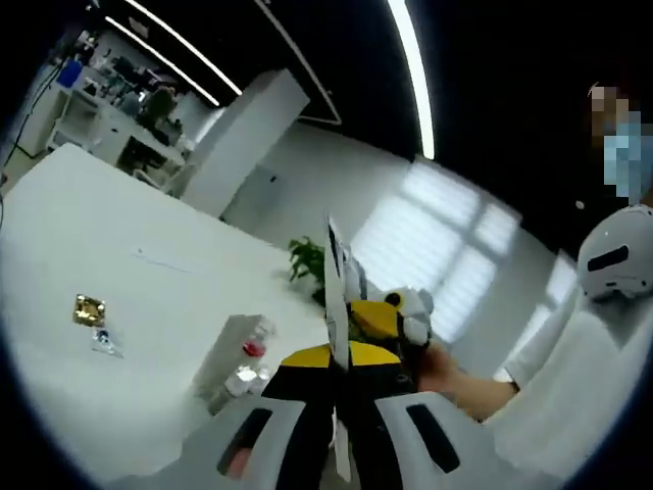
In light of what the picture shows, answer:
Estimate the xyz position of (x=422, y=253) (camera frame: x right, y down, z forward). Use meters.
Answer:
(1.068, 0.119, 2.354)

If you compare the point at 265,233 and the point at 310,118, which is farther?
the point at 310,118

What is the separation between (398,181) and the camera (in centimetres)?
269.9

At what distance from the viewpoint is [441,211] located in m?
2.39

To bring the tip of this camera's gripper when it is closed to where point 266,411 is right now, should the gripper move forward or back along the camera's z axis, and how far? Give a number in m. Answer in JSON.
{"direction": "back", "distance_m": 0.076}

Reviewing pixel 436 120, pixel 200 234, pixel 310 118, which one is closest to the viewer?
pixel 200 234

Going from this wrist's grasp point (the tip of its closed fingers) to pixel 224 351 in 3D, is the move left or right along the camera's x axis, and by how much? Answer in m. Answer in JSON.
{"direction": "left", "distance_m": 0.135}

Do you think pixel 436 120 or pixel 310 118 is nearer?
pixel 436 120

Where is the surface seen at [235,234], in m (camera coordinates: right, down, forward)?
(-0.575, -0.055, 1.212)

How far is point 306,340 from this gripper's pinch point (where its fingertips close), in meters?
0.63

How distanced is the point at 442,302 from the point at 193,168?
2825 millimetres

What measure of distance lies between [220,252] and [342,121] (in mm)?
3252

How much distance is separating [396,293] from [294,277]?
87.7cm

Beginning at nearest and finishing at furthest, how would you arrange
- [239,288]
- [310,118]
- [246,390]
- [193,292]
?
1. [246,390]
2. [193,292]
3. [239,288]
4. [310,118]

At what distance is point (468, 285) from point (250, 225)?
326.6cm

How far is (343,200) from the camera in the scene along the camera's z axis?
9.565 feet

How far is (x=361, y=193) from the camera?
2843mm

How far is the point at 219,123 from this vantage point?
247.2 centimetres

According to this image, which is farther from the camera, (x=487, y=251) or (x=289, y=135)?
(x=289, y=135)

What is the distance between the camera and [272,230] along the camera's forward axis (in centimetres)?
319.9

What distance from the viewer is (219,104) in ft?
14.51

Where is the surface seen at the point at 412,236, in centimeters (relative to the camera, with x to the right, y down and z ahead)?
(97.4, -8.4, 245.2)

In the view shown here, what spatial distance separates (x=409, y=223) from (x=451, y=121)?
133.6cm

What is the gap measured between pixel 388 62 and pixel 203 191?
9.289 feet

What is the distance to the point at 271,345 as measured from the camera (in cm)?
52.8

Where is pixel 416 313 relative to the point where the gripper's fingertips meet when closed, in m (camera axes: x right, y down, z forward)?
(0.106, 0.034, 0.112)

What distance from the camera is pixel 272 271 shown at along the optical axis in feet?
3.72
